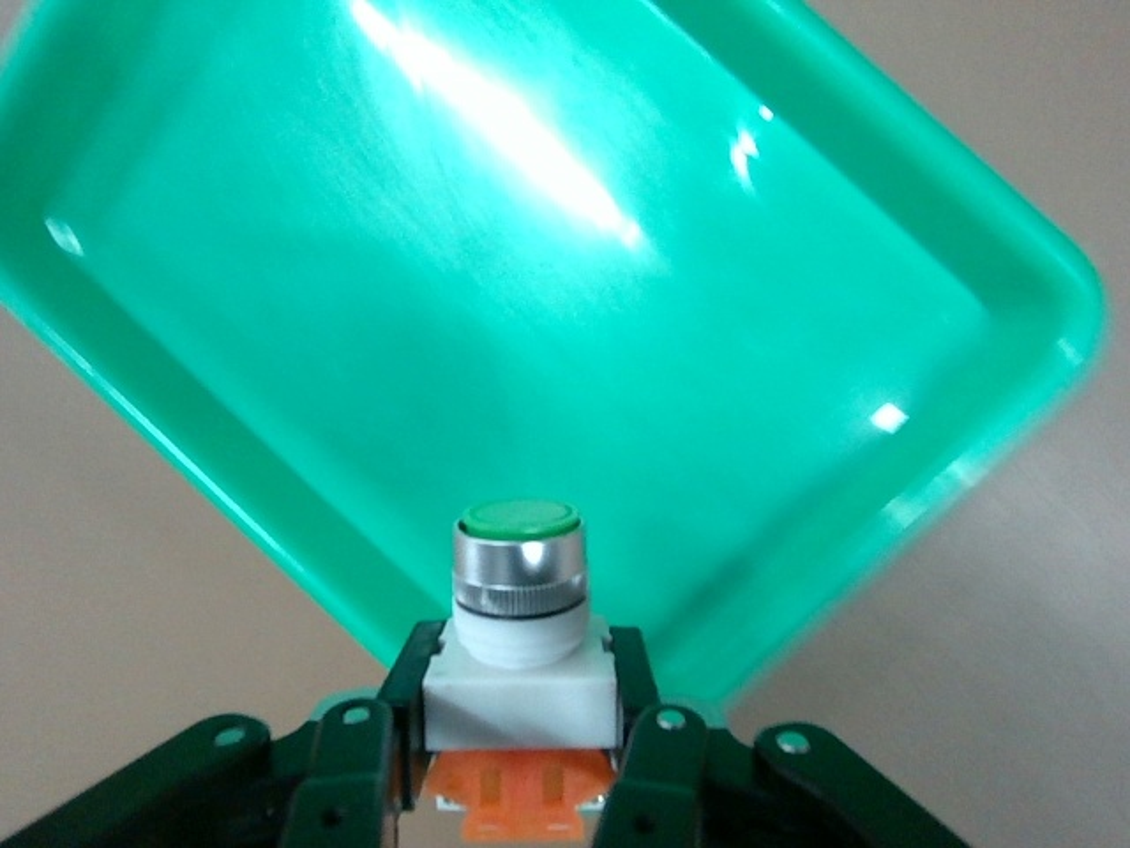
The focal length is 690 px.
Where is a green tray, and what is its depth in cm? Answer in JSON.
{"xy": [212, 232], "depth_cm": 26.1}
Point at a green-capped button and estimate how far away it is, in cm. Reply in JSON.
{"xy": [518, 610], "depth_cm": 13.2}
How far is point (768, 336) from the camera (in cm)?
23.4
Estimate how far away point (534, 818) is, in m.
0.14
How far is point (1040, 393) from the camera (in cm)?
19.7
